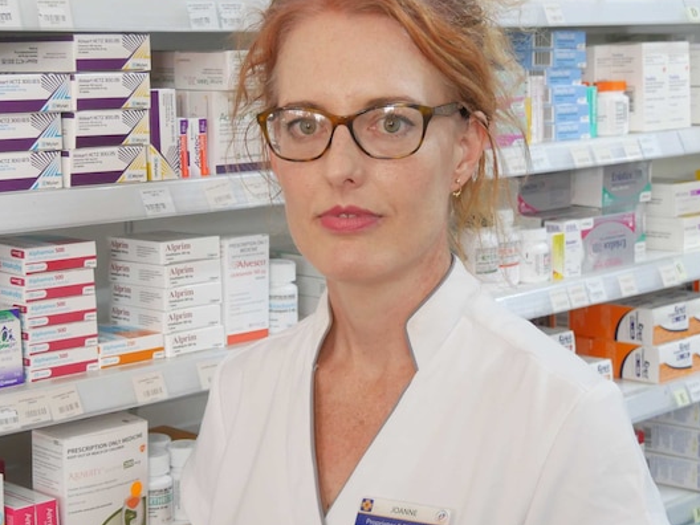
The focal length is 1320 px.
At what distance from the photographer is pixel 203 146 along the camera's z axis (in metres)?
2.74

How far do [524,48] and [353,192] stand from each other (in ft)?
5.89

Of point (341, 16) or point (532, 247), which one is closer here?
point (341, 16)

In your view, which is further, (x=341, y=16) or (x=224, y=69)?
(x=224, y=69)

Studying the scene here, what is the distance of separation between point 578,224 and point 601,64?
18.2 inches

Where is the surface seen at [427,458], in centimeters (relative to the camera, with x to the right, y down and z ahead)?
(11, 27, 182)

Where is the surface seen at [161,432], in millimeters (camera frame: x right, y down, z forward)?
(-428, 386, 3004)

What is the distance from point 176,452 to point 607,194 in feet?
5.19

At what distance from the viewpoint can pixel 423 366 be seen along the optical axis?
1872 millimetres

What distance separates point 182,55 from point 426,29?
113cm

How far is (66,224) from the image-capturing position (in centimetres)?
248

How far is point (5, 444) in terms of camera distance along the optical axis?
3011mm

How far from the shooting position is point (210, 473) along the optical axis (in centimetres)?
214

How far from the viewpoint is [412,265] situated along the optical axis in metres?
1.89

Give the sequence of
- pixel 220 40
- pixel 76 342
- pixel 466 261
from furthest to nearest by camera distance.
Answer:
1. pixel 220 40
2. pixel 76 342
3. pixel 466 261

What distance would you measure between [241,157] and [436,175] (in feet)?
3.23

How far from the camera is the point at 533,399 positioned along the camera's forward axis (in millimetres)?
1758

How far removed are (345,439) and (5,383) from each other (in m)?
0.86

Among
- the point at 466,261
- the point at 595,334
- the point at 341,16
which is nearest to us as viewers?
the point at 341,16

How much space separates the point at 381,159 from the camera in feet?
5.89

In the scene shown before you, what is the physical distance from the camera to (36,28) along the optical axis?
7.68ft

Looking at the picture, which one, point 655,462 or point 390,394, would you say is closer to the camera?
point 390,394

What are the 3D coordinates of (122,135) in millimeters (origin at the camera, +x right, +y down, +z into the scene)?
(-449, -250, 2616)
